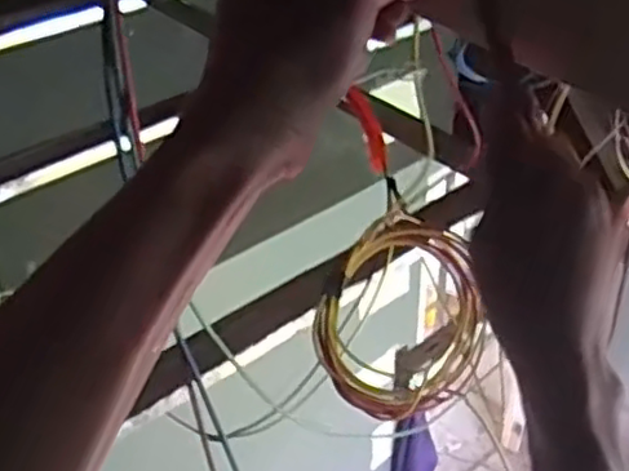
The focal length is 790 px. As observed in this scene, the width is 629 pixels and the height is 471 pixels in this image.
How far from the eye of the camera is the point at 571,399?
1.136 ft

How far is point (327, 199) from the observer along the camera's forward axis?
5.731ft

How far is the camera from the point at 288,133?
325 mm

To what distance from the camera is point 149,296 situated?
0.309m

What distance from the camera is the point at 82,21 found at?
1.415 m

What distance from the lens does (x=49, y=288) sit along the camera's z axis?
304 mm

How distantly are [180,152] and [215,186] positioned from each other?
0.018 metres

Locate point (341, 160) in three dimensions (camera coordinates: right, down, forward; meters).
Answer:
(0.062, -0.158, 1.744)

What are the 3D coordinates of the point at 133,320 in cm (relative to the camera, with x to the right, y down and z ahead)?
(-6.7, 3.3, 30.6)

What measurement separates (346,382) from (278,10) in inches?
14.82

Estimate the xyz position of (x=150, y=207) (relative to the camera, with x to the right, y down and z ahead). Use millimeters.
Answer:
(-61, -10, 310)

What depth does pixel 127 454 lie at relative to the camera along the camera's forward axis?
2192 mm

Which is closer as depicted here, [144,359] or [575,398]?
[144,359]

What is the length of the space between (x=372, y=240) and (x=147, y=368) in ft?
1.109

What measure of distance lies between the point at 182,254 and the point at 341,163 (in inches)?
56.84

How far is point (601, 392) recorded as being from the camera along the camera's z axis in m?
0.351

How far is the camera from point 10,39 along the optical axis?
136.8 centimetres

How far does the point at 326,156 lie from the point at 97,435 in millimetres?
1469

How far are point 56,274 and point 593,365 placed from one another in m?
0.233
